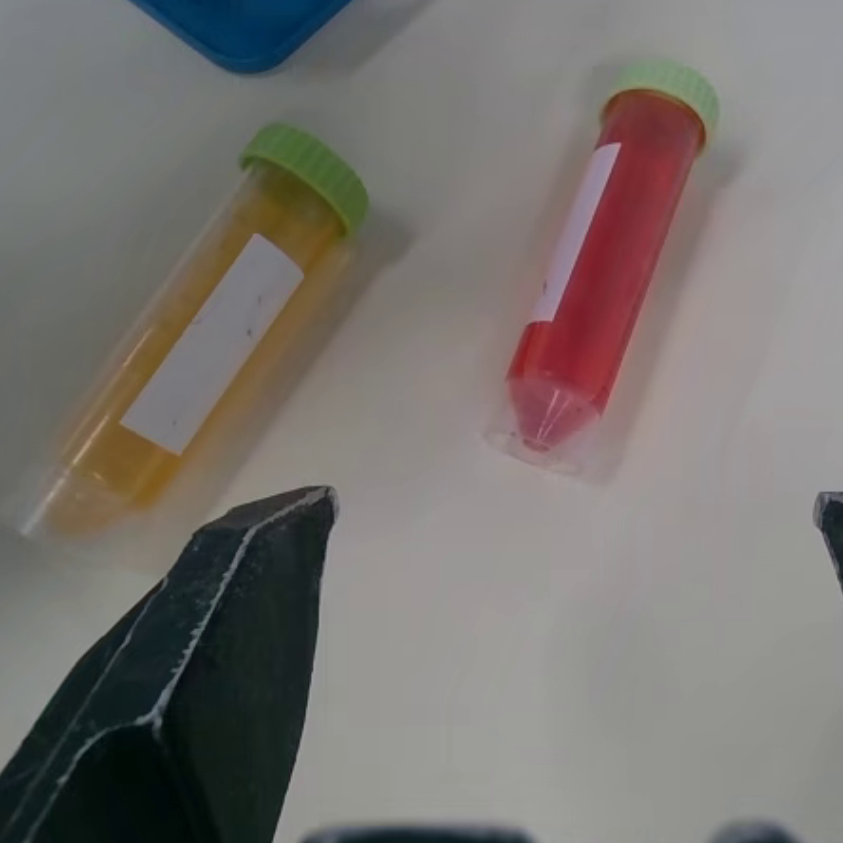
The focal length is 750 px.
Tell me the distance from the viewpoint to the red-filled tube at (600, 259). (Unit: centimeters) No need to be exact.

That's 21 centimeters.

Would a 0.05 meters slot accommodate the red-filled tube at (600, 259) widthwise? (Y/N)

Y

